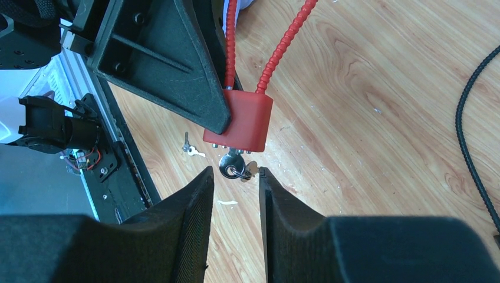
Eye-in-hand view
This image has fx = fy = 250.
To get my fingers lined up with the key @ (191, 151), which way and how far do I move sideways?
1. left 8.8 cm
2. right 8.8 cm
1
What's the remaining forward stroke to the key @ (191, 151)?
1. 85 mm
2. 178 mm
2
